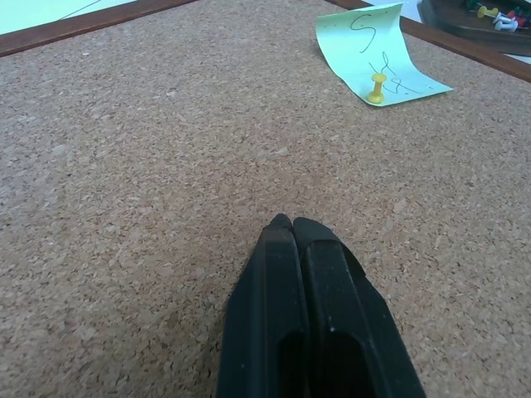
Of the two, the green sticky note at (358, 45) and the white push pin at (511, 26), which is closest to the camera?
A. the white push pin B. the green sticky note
B. the green sticky note
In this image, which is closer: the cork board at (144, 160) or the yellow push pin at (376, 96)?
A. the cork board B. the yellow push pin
A. the cork board
